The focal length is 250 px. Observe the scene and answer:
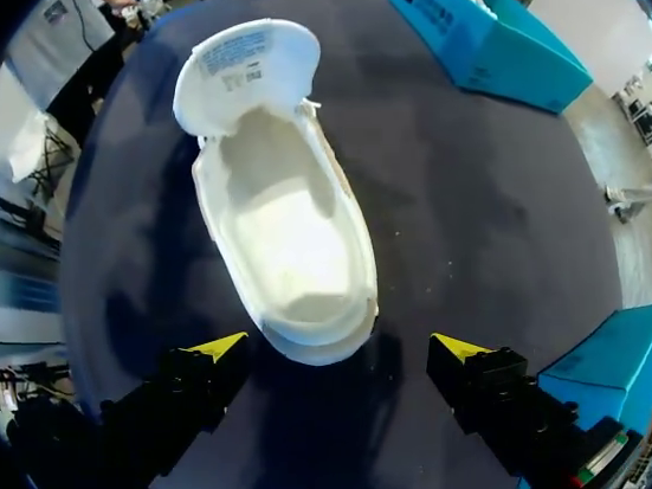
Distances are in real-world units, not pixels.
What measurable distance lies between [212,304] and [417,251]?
0.199 meters

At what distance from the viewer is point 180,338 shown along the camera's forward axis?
20.3cm

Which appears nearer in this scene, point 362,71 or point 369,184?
point 369,184

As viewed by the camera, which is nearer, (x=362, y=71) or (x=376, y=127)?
(x=376, y=127)

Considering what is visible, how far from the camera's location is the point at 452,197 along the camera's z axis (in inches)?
9.38

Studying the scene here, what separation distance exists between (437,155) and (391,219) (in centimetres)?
10.2

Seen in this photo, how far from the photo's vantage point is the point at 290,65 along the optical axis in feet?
0.352

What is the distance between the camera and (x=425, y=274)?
0.721 feet

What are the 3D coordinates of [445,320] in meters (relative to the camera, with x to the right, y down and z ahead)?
(0.113, 0.072, 0.210)

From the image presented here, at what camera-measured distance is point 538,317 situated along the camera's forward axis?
0.208 metres

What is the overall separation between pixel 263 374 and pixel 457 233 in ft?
0.764

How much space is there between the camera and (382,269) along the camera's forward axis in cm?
22.0

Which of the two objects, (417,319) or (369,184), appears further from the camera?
(369,184)

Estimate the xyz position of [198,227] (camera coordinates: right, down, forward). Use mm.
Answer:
(-129, -17, 227)

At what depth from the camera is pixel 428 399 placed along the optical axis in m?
0.192

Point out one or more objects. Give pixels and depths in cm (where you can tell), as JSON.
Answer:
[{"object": "shoe", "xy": [283, 227]}, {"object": "tongue", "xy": [240, 69], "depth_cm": 10.1}]

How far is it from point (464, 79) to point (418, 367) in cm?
38.1

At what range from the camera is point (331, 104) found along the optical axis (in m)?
0.263
